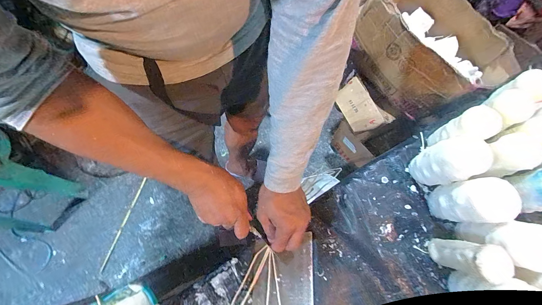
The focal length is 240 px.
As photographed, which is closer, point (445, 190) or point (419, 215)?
point (445, 190)

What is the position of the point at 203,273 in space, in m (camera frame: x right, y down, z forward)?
(-0.282, 0.501, 1.013)

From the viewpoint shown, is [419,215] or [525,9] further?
[525,9]

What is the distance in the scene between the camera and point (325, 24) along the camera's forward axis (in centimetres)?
24.0

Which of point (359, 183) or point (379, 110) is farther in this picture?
point (379, 110)

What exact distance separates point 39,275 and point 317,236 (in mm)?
1264

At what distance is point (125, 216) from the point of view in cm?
110.9

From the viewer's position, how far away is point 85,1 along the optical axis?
0.191 metres

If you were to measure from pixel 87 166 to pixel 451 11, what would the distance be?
4.952ft

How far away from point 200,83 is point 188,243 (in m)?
0.865

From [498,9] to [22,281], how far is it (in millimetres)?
2341

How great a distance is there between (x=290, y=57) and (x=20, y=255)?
1.459 m

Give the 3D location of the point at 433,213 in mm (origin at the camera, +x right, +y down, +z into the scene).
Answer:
(291, 109, 436)

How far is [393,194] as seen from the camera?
0.443 m

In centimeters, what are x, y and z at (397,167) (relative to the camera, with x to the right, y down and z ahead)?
(23.8, 2.8, 46.0)

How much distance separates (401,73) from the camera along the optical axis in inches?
25.33

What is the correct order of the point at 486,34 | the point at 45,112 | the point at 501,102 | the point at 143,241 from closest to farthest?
the point at 45,112, the point at 501,102, the point at 486,34, the point at 143,241

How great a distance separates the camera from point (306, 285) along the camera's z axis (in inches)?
15.82

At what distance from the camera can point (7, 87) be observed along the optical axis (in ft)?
0.768

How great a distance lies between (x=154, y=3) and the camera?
0.695 ft

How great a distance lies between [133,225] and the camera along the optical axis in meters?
1.095

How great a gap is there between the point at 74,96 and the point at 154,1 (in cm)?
15.8

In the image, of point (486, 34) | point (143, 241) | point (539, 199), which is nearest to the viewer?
point (539, 199)
